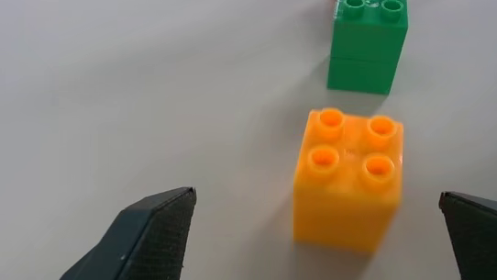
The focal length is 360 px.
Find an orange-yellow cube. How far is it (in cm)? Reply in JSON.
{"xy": [347, 184], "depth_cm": 10.7}
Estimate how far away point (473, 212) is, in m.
0.084
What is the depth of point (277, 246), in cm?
13.4
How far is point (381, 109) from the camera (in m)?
0.176
